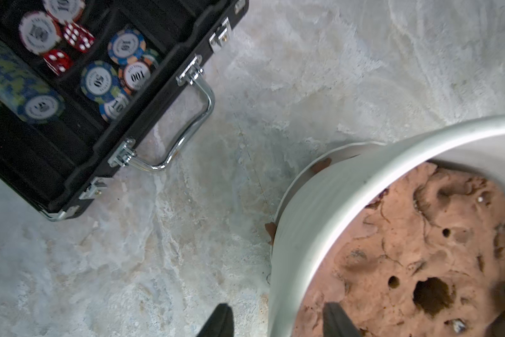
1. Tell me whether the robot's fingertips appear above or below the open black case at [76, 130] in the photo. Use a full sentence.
In the photo, the robot's fingertips are below the open black case at [76, 130].
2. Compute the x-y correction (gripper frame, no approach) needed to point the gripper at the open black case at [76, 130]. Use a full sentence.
In gripper coordinates, pointing the fingers straight at the open black case at [76, 130] calls for a shift of 8.6 in left and 1.6 in up.
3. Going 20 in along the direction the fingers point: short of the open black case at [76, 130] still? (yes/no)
no
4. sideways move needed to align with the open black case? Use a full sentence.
The side offset from the fingertips to the open black case works out to 8.6 in left.
